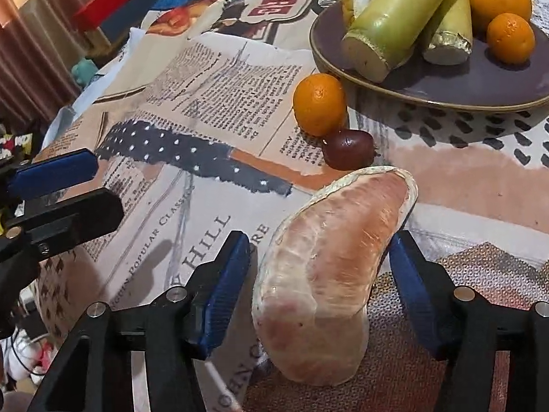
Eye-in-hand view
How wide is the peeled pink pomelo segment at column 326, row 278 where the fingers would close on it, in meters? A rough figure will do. 0.04 m
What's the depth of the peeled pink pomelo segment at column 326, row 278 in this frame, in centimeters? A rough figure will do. 10 cm
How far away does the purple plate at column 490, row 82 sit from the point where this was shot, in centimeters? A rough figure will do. 16 cm
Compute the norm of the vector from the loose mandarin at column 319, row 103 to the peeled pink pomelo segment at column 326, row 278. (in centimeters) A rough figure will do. 8 cm
